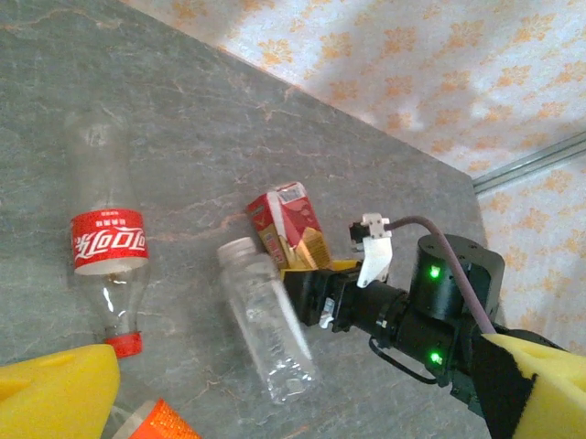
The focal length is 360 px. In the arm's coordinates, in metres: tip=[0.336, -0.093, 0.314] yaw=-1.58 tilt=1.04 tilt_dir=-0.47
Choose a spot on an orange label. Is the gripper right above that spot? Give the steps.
Orange label: pixel (163, 424)
Where the gripper would land: (90, 375)
Offset right in the image ≈ 0.051 m
Offset up in the image ≈ -0.037 m
Image right, in the arm's axes = (cos(yaw), sin(yaw)) = (cos(-1.58), sin(-1.58)) = (-0.009, -1.000)
Image up, in the arm's axes = (-sin(yaw), cos(yaw)) = (1.000, -0.009)
Move = offset right × image right + offset up × image up = 0.051 × (-0.009, -1.000) + (-0.037) × (1.000, -0.009) = (-0.037, -0.051) m
Goal = tip + move = (0.336, -0.093) + (-0.037, -0.051) = (0.299, -0.144) m
Distance to move = √((-0.037)² + (-0.051)²) = 0.063 m
Lined up (within 0.02 m)? 0.063 ≥ 0.02, so no
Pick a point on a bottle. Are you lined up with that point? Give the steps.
Bottle: pixel (259, 299)
Where the gripper would land: (90, 375)
Offset right in the image ≈ 0.126 m
Offset up in the image ≈ 0.070 m
Image right, in the arm's axes = (cos(yaw), sin(yaw)) = (cos(-1.58), sin(-1.58)) = (-0.009, -1.000)
Image up, in the arm's axes = (-sin(yaw), cos(yaw)) = (1.000, -0.009)
Move = offset right × image right + offset up × image up = 0.126 × (-0.009, -1.000) + 0.070 × (1.000, -0.009) = (0.069, -0.127) m
Goal = tip + move = (0.336, -0.093) + (0.069, -0.127) = (0.405, -0.220) m
Distance to move = √(0.069² + (-0.127)²) = 0.145 m
Lined up (within 0.02 m)? 0.145 ≥ 0.02, so no
